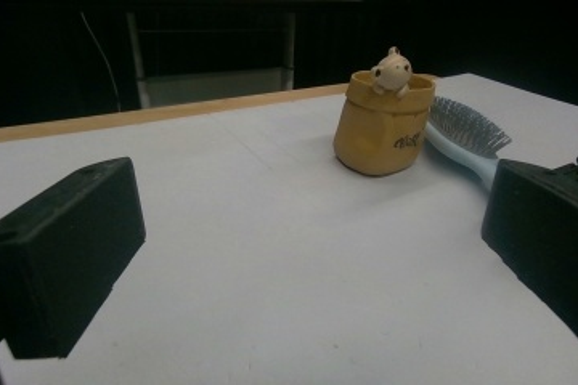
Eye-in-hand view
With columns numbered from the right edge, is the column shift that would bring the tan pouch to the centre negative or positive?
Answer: positive
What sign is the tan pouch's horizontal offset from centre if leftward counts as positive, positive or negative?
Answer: negative
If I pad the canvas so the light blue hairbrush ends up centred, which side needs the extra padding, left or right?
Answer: right
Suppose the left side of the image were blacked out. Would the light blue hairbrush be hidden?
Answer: no
